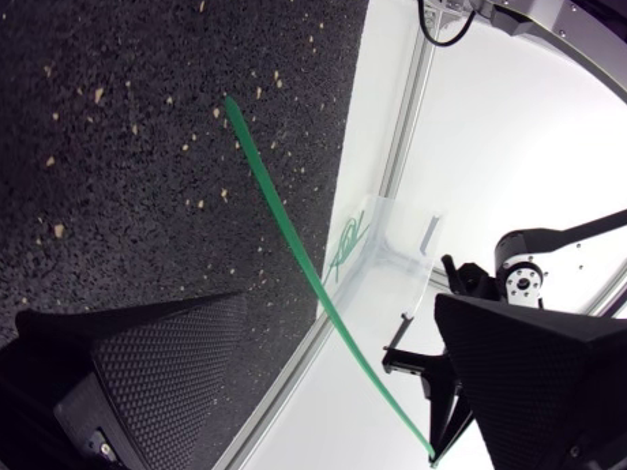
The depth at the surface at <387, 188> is 762 mm.
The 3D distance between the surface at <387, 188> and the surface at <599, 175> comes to 546 mm.
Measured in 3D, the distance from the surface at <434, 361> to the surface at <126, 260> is 254 mm.
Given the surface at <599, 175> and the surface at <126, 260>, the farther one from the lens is the surface at <599, 175>.
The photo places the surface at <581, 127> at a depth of 451 mm.
